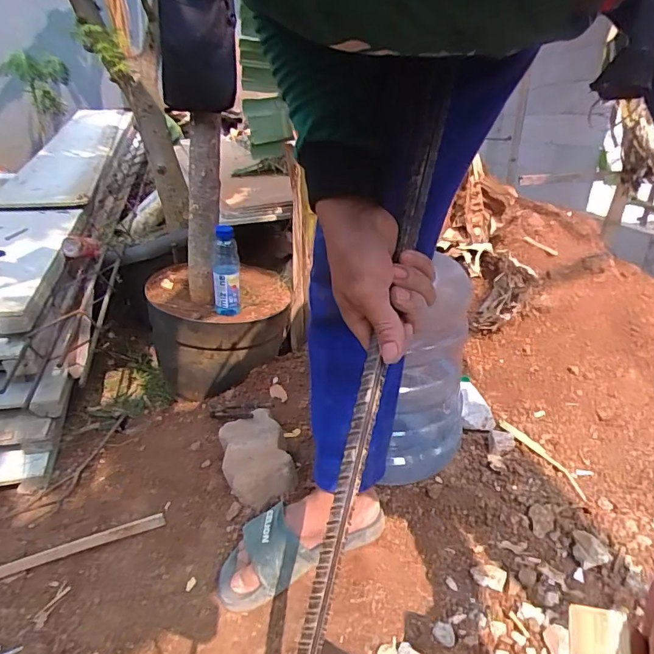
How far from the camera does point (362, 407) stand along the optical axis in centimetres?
39.7

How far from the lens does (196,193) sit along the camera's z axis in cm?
109.7

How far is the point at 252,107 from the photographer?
6.330 feet

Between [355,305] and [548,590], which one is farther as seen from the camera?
[548,590]

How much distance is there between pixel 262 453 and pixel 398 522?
261 mm

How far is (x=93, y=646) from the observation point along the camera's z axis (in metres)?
0.683

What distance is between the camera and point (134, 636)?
67.9 cm

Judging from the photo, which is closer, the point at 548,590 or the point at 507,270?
the point at 548,590

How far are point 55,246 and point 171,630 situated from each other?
3.341 feet

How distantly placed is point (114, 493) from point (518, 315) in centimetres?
100.4

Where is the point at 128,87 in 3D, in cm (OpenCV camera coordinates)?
(-56.5, -68.1, 133.2)

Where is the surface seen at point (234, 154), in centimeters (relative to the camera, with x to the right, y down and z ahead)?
(-47.4, -88.7, 240.3)

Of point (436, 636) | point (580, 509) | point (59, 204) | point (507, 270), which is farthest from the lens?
point (59, 204)

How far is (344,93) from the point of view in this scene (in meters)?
0.395

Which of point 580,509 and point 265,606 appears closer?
point 265,606

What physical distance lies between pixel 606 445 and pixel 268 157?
153.2 centimetres

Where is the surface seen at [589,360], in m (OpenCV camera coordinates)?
(0.606, 0.078, 1.079)

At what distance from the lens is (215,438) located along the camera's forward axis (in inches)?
40.43

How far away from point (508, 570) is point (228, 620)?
15.59 inches

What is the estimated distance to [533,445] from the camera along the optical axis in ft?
2.909

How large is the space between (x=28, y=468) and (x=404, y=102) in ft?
3.401

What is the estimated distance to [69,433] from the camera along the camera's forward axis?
3.838ft

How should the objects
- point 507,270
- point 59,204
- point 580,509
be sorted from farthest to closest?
point 59,204 → point 507,270 → point 580,509
